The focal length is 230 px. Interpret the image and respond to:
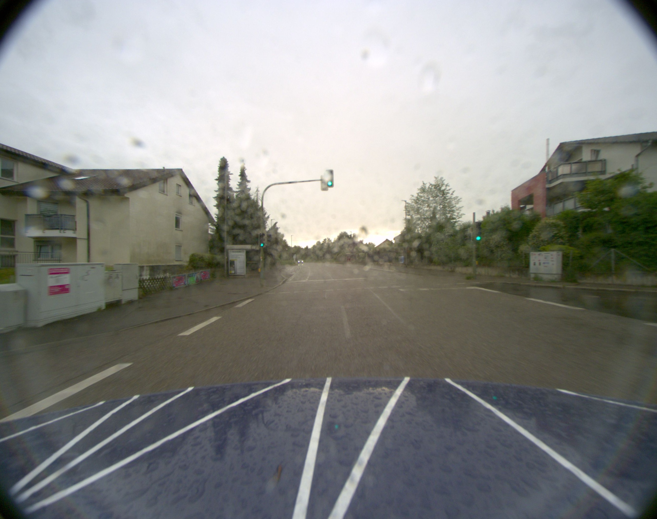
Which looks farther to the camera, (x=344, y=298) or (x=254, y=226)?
(x=254, y=226)

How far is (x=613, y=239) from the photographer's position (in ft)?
35.5

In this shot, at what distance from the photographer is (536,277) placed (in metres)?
11.8

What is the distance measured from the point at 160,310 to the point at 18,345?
306cm

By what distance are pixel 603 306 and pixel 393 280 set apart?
9.26 m

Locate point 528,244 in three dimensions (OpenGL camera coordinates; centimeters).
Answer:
(1132, 97, -1314)

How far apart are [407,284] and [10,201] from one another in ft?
86.1

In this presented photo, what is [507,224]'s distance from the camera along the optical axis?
1480cm

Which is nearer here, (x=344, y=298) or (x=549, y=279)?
(x=344, y=298)

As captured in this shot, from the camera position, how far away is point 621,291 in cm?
860

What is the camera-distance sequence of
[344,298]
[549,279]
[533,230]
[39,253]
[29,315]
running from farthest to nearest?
[39,253] → [533,230] → [549,279] → [344,298] → [29,315]

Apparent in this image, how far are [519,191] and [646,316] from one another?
675 inches

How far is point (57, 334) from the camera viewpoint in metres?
5.74

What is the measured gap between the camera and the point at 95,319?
6837 millimetres

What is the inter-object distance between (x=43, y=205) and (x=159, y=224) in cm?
630

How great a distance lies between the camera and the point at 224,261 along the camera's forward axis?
19.4 meters

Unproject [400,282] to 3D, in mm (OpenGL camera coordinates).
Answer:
(4147, -1218, -13592)

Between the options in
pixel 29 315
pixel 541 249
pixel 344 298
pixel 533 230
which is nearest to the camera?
pixel 29 315

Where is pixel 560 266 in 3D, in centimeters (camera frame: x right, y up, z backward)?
(1100, -23, -1102)

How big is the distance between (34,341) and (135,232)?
1329 centimetres

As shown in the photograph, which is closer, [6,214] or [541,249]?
[541,249]

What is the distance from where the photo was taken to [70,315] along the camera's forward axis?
21.3 ft

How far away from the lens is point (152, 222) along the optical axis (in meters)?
17.6
